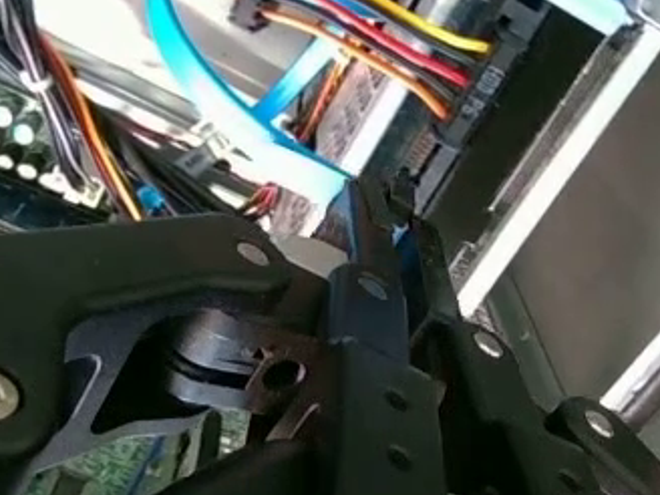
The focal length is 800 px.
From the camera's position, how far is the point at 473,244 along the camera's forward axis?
7.24 inches

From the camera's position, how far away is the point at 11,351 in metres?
0.075

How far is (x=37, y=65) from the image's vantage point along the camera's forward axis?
0.239 m

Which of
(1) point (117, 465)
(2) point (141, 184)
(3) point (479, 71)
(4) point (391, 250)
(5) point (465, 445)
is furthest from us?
(1) point (117, 465)

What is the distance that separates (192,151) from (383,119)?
0.387 ft

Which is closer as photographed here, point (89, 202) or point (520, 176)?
point (520, 176)

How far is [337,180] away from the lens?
0.551 feet

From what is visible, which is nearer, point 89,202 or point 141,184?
point 141,184

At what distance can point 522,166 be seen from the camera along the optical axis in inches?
6.91

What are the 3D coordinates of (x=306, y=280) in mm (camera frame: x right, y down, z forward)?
(-3, 5, 121)

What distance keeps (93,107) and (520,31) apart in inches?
5.93

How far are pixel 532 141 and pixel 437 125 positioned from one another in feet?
0.068

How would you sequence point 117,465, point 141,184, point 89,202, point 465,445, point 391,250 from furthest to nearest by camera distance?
1. point 117,465
2. point 89,202
3. point 141,184
4. point 391,250
5. point 465,445

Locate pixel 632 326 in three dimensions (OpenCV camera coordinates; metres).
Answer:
(0.085, 0.022, 0.223)

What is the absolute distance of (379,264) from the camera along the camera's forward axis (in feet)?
0.424

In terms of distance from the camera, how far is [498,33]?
0.157m

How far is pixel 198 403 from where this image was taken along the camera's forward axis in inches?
4.25

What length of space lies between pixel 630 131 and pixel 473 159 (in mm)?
122

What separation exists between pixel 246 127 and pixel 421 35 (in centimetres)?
3.9

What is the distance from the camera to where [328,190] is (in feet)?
0.555

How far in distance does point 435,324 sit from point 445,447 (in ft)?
0.074

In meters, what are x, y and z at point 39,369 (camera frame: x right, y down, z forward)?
(-0.027, 0.012, 0.074)

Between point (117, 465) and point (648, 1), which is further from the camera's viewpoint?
point (117, 465)
